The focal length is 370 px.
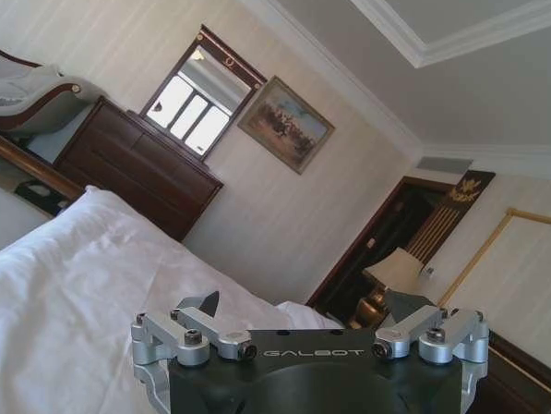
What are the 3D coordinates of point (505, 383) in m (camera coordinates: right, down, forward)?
(1.193, 0.918, 1.827)

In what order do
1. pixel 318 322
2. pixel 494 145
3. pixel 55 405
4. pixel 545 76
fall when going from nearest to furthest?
pixel 55 405
pixel 318 322
pixel 545 76
pixel 494 145

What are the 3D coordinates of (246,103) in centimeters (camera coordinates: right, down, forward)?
(-26.6, -96.4, 344.0)

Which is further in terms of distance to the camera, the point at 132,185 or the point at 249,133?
the point at 249,133

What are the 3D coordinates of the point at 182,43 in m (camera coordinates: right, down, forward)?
(-0.824, -1.443, 3.257)

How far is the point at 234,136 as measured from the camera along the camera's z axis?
3491 millimetres

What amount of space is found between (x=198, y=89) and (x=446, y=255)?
2524 millimetres

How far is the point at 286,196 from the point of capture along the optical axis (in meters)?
3.695

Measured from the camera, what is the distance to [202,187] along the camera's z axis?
10.049 feet

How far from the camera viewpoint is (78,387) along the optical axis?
1.852ft

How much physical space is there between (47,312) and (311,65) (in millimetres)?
3332

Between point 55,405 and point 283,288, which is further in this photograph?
point 283,288

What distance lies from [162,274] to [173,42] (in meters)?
2.719

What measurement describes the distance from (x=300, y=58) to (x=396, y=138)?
50.90 inches

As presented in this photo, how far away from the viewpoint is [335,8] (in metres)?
2.777

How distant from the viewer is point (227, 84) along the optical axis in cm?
336.8

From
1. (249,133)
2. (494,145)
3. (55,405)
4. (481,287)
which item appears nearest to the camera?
(55,405)

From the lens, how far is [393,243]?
12.441 ft

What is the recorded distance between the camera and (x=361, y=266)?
12.542 feet

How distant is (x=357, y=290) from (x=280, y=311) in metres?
2.174

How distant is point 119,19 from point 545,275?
3.641 meters

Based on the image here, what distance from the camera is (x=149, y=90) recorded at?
326.5 centimetres

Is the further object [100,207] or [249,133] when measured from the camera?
[249,133]
